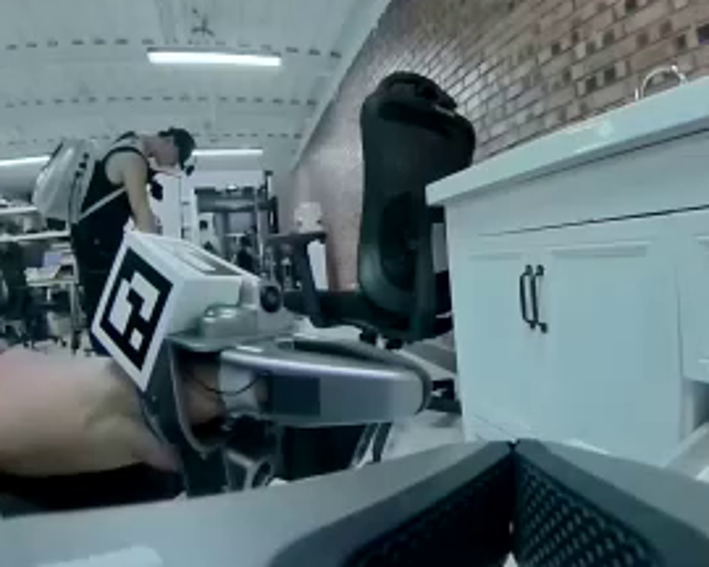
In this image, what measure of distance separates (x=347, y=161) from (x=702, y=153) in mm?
3716

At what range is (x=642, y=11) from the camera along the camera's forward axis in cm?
70.3

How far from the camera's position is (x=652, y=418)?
17.38 inches

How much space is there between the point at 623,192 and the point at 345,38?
391.9cm

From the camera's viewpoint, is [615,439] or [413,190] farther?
[413,190]

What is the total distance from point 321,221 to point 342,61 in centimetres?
172.4

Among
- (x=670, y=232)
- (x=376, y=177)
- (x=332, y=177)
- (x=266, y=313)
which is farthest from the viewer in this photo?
(x=332, y=177)

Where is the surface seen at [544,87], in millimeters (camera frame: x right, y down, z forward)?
(602, -671, 1129)

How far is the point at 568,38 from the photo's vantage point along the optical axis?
986 millimetres

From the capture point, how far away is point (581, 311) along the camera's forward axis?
0.560 metres

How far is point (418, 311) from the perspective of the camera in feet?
3.768

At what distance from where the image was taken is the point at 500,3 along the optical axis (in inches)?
51.42

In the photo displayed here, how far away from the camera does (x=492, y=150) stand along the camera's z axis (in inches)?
59.08

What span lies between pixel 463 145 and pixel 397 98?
30.1 centimetres

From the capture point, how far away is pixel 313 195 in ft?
15.067

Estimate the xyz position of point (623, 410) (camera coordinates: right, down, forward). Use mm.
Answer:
(389, 208, 493)

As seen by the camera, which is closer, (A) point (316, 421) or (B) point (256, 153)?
(A) point (316, 421)

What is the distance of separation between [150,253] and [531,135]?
1.339m

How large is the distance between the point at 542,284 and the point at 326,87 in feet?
14.139

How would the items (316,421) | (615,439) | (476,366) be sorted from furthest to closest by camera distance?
(476,366) > (615,439) > (316,421)

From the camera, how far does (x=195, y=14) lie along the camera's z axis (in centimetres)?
326.3

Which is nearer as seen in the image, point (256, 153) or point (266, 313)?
point (266, 313)

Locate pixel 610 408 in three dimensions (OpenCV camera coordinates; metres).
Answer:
(0.384, 0.210, 0.521)
